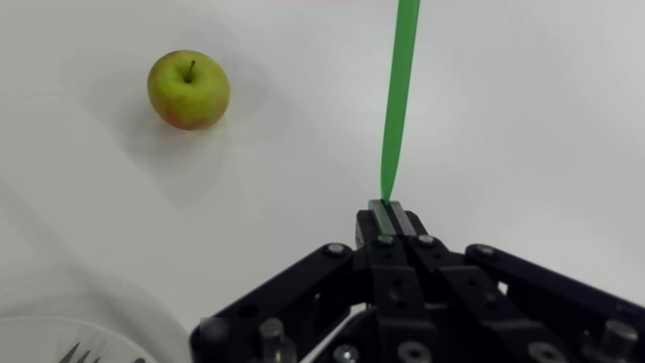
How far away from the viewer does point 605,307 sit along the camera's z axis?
92 mm

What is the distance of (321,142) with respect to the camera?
0.362 metres

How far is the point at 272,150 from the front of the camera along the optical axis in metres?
0.347

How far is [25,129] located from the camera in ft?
0.990

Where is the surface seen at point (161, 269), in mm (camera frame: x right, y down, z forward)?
(-140, 77, 301)

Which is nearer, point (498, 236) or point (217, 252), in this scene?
point (217, 252)

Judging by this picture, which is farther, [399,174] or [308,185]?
[399,174]

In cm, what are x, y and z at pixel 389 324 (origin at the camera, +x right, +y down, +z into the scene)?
(1.5, 3.3, 7.9)

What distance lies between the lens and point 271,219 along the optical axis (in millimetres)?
331

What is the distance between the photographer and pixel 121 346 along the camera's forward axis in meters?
0.264

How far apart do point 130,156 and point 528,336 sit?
331 millimetres

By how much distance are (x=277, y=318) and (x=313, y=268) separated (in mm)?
22

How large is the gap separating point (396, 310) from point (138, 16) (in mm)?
387

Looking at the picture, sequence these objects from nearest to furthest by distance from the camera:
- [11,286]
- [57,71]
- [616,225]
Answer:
[11,286]
[57,71]
[616,225]

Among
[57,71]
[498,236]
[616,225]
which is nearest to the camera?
[57,71]

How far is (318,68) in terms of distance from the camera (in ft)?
1.248

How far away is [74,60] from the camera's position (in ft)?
1.063

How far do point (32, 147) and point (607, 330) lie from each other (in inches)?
15.45

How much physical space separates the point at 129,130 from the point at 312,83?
0.612 ft

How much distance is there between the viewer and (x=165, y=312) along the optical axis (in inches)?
11.59

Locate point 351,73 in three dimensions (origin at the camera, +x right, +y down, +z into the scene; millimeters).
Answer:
(32, -120, 388)

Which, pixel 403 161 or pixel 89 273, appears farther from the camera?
pixel 403 161

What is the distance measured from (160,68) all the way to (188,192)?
0.110 metres
